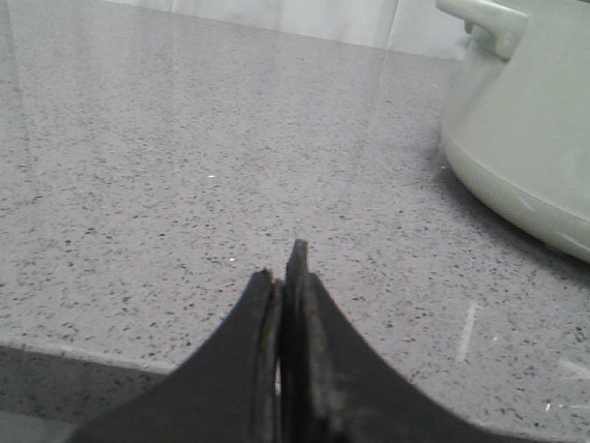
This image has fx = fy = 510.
Q1. Determine whether the spot at (121, 273) is positioned farther from the camera than the spot at (327, 322). (Y/N)
A1. Y.

Q2. I want to know how far the spot at (507, 240) is from the camera.
A2. Maybe 30.4 centimetres.

Q3. Check: the spot at (346, 198) nearer than 50 centimetres to camera? (Y/N)
A3. Y.

